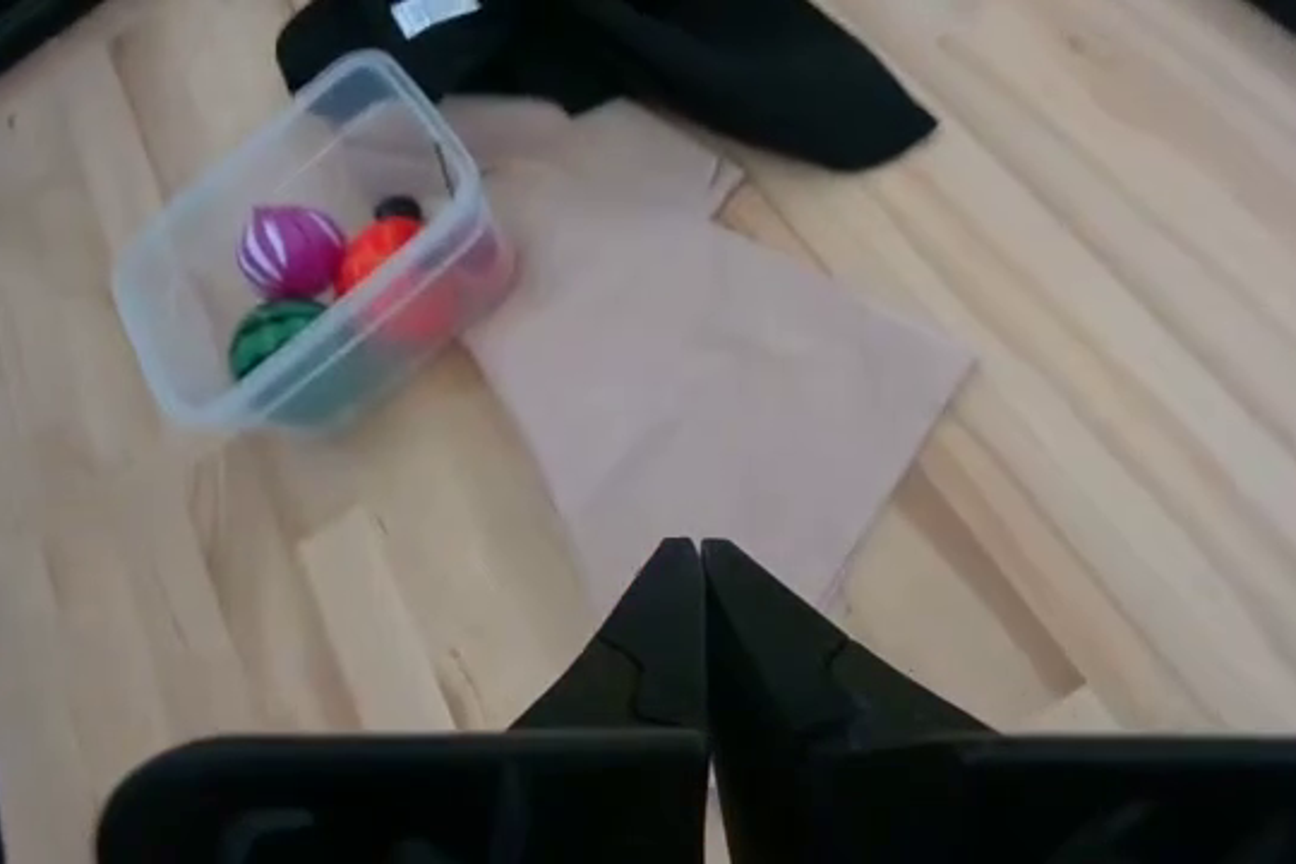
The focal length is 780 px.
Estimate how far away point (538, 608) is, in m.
0.35
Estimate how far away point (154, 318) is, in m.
0.37
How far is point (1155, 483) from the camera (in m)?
0.31
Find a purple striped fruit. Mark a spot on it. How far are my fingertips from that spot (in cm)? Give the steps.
Where the fingertips would meet: at (712, 568), depth: about 10.9 cm
Purple striped fruit: at (291, 238), depth: about 37.2 cm
Ahead = object depth - fingertip depth = 37.2 - 10.9 = 26.3 cm
Right of the fingertips: about -17.6 cm
Down from the fingertips: about -11.2 cm
Total distance = sqrt(ahead^2 + right^2 + down^2) = sqrt(26.3^2 + (-17.6)^2 + (-11.2)^2) = 33.6 cm
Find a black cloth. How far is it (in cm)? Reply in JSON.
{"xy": [745, 63], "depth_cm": 38.5}
